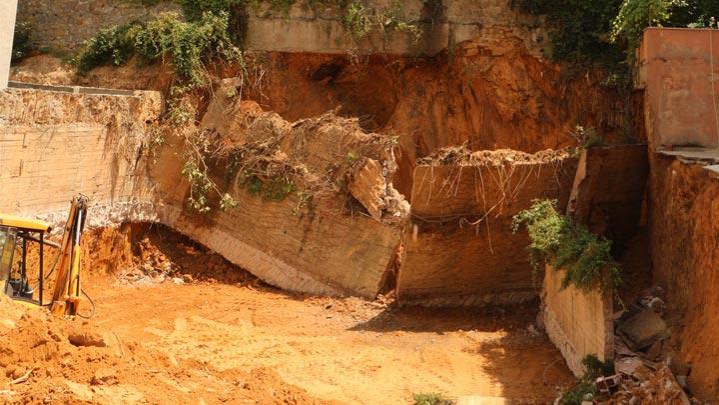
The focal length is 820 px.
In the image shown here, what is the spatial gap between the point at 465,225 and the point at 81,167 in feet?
22.3

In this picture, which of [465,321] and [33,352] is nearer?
[33,352]

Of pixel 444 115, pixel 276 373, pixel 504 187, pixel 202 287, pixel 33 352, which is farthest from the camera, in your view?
pixel 444 115

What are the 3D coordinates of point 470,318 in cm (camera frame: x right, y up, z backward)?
(178, -186, -1317)

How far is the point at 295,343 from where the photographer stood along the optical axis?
12180 millimetres

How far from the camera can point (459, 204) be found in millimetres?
12539

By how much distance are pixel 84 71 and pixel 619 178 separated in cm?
1162

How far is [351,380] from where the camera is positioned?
424 inches

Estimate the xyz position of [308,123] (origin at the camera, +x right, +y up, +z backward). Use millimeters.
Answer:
(-938, 1440, -15000)

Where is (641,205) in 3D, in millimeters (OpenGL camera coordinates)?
(4027, -43, -11734)

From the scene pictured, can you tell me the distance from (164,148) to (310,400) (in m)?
7.88

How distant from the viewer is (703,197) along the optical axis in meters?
9.12

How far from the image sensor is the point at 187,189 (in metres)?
15.9

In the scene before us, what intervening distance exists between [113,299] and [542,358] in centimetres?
739

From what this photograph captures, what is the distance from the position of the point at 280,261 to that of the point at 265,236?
22.5 inches

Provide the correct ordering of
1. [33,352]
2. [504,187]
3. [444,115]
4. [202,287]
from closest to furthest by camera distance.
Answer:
[33,352], [504,187], [202,287], [444,115]

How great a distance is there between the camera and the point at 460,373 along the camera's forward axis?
429 inches

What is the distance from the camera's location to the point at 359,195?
14.2 metres

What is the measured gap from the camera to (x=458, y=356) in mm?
11547

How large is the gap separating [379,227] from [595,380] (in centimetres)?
567

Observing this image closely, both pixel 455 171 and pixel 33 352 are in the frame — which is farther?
pixel 455 171

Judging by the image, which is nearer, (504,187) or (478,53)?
(504,187)

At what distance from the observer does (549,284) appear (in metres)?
11.8
